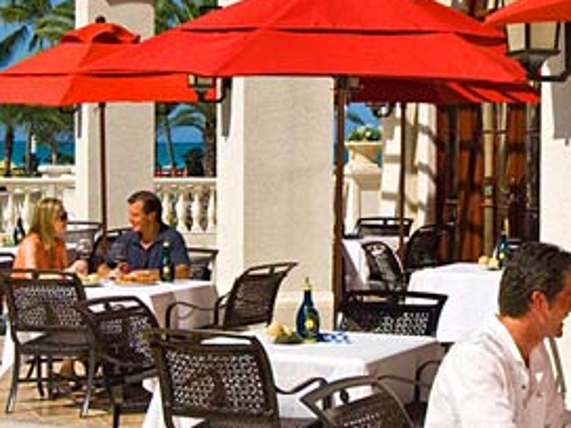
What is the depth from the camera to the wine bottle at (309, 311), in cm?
733.6
